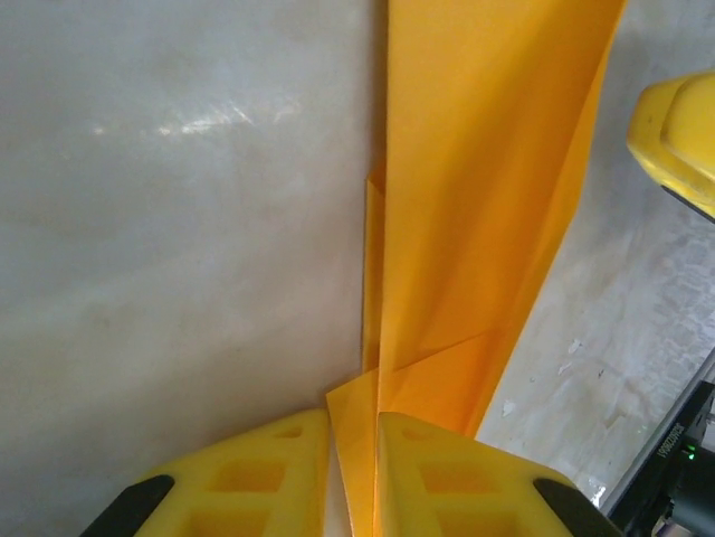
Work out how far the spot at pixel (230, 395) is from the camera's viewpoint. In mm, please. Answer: 78 mm
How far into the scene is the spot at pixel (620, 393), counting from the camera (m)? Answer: 0.234 m
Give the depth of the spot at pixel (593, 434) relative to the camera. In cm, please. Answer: 22.1 cm
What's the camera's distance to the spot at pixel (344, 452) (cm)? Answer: 9.9 cm
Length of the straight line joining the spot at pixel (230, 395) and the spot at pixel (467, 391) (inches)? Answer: 2.9 in
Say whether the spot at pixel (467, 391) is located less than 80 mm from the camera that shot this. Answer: no
